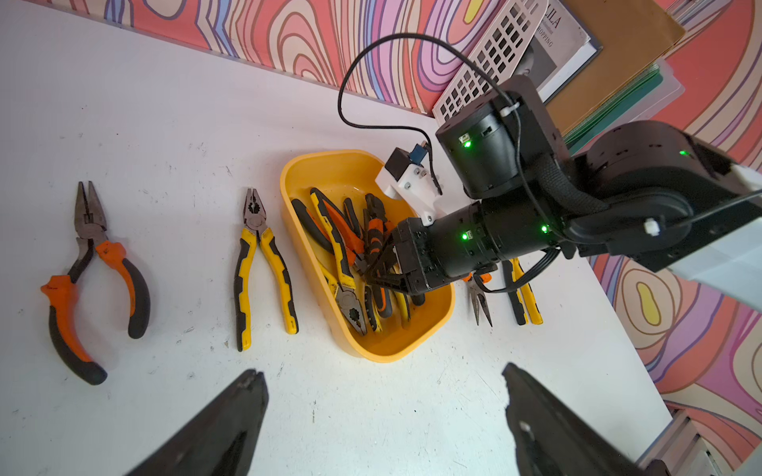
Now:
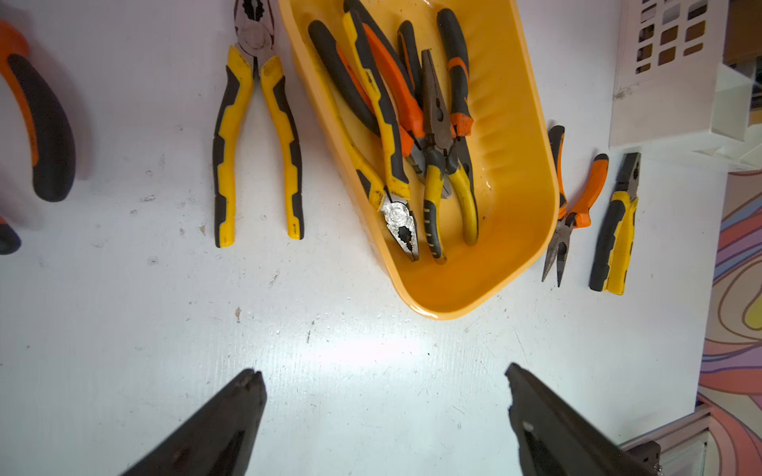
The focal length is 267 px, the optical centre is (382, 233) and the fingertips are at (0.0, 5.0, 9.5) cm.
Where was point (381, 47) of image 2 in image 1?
[331, 208]
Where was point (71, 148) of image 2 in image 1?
[149, 303]
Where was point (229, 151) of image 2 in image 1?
[245, 284]
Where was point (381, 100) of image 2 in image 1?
[332, 230]
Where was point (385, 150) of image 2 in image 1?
[336, 257]
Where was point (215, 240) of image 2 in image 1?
[238, 347]
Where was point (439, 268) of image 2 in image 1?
[380, 335]
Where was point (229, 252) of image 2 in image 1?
[245, 356]
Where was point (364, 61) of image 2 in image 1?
[322, 212]
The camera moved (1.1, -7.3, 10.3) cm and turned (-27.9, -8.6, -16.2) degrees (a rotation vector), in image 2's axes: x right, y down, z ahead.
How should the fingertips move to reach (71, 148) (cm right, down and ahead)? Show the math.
Match in image 1: (149, 303)
Lens distortion: small
Without the rotation = (149, 303) rotated by (27.9, 8.6, 16.2) degrees = (211, 112)
Parallax in x = 211 - 71 = 140 px
Pixels from centre = 211 - 382 = -171 px
Depth = (focal length * move right - pixels from centre * move ahead) / parallax = (267 * 1.1 - (-171) * 10.3) / 140 = (293.7 - (-1761.3)) / 140 = 2055 / 140 = 14.7 cm
Right of the camera ~ -17.2 cm
Down from the camera ~ -4.4 cm
From the fingertips = (right, down, depth) - fingertips = (-17.2, -4.4, 14.7) - (0.0, 5.0, 9.5) = (-17.2, -9.4, 5.2) cm
Between the fingers? no
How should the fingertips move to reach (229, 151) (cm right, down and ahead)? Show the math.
Match in image 1: (245, 284)
Lens distortion: small
Without the rotation = (245, 284) rotated by (27.9, 8.6, 16.2) degrees = (296, 118)
Parallax in x = 296 - 229 = 67 px
Pixels from centre = 296 - 382 = -86 px
Depth = (focal length * move right - pixels from centre * move ahead) / parallax = (267 * 1.1 - (-86) * 10.3) / 67 = (293.7 - (-885.8)) / 67 = 1179.5 / 67 = 17.6 cm
Right of the camera ~ -10.1 cm
Down from the camera ~ -5.1 cm
From the fingertips = (right, down, depth) - fingertips = (-10.1, -5.1, 17.6) - (0.0, 5.0, 9.5) = (-10.1, -10.1, 8.1) cm
Between the fingers? no
